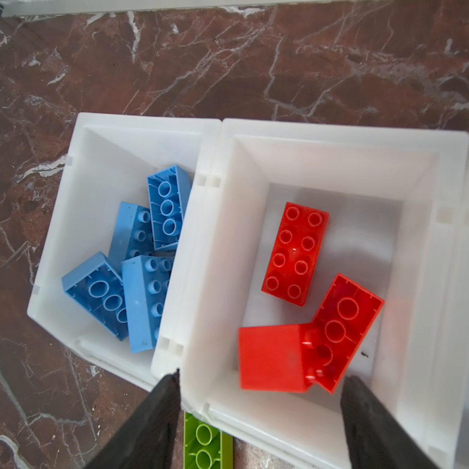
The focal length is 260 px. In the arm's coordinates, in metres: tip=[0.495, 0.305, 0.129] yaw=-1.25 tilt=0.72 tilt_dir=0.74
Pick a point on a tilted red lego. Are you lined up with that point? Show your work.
Tilted red lego: at (271, 357)
Going straight down, the gripper lands at: (294, 345)
Gap right in the picture ~ -0.016 m
Gap up in the picture ~ -0.007 m
Picture right, in the arm's axes = (cos(yaw), sin(yaw)) = (cos(-1.25), sin(-1.25)) = (0.315, -0.949)
Picture up, in the arm's axes = (-sin(yaw), cos(yaw)) = (0.949, 0.315)
Move = gap right * picture right + gap up * picture up = -0.016 * (0.315, -0.949) + (-0.007) * (0.949, 0.315) = (-0.012, 0.013) m
New position = tip + move = (0.495, 0.305) + (-0.012, 0.013) = (0.483, 0.318) m
Distance to move = sqrt((-0.012)**2 + 0.013**2) = 0.018 m
Lined up (within 0.02 m)? 0.018 < 0.02, so yes
